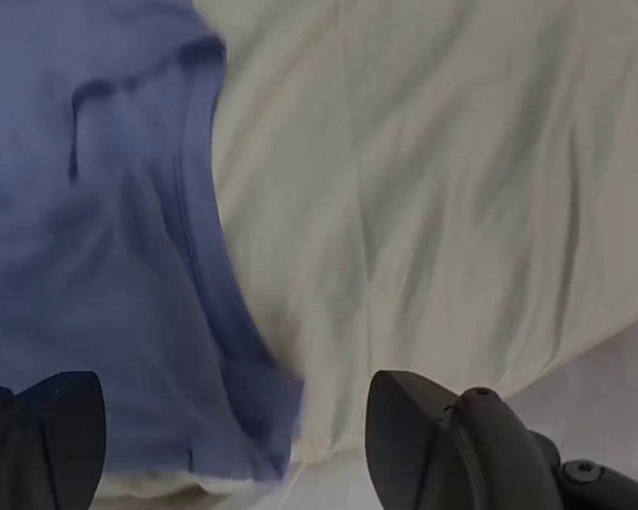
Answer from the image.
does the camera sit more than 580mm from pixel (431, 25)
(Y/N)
N
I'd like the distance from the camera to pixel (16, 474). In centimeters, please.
Roughly 6.1cm
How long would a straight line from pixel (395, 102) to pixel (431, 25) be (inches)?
Roughly 2.9in
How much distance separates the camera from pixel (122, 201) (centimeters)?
Roughly 19.3cm
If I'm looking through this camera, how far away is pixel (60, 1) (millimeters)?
Roughly 225mm
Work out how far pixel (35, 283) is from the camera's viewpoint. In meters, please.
Roughly 0.183m
